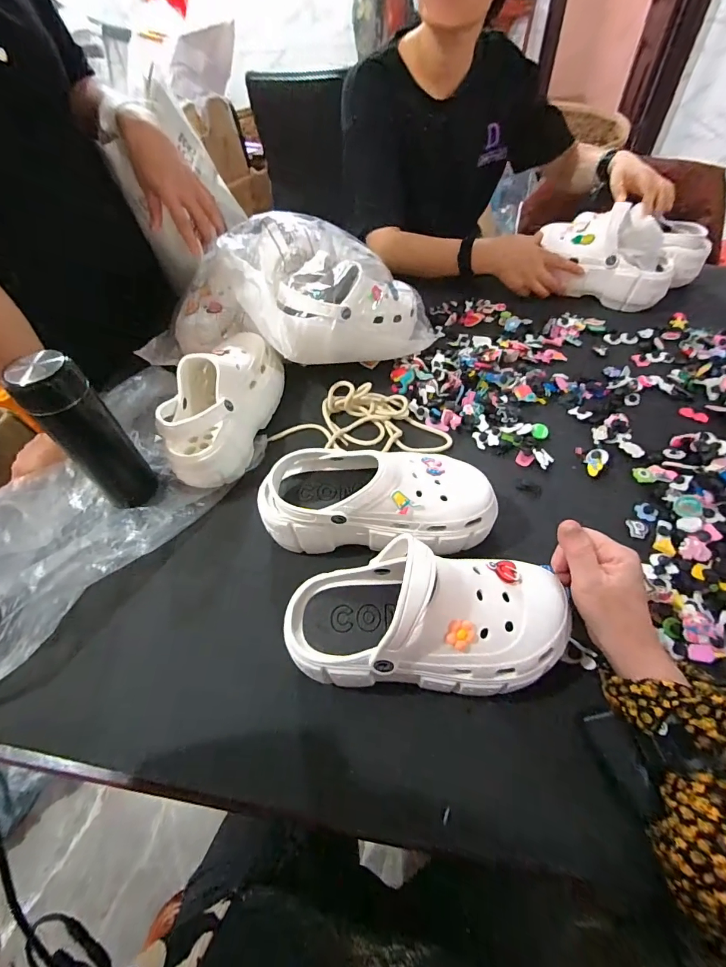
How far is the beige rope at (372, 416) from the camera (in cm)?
57.6
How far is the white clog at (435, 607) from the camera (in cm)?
33.8
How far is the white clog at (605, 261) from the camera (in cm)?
73.2
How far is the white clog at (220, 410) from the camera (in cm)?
55.2
